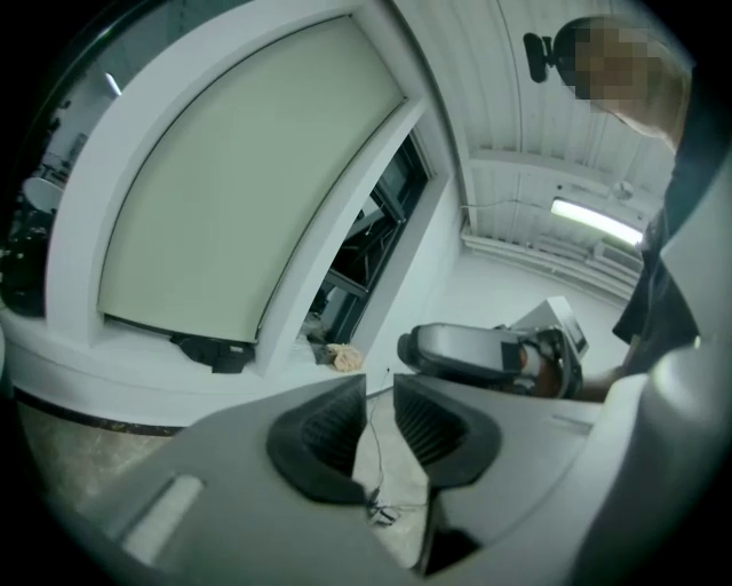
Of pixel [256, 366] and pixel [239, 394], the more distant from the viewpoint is pixel [256, 366].
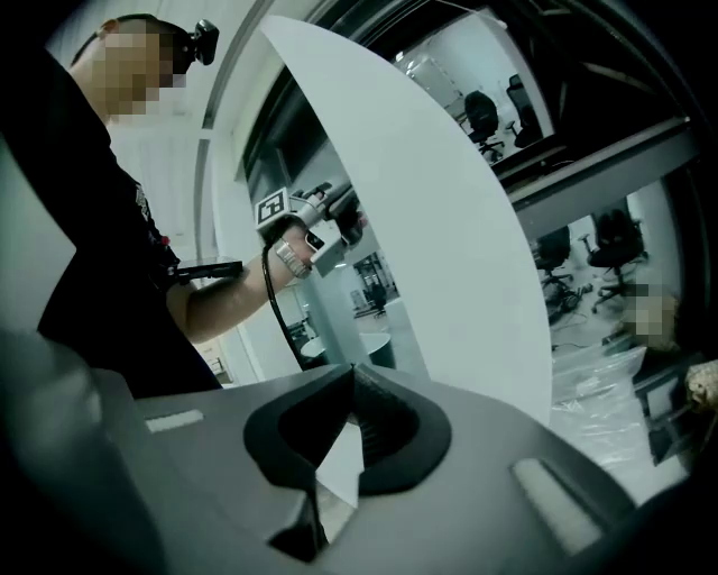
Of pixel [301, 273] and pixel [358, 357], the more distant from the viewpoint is pixel [358, 357].
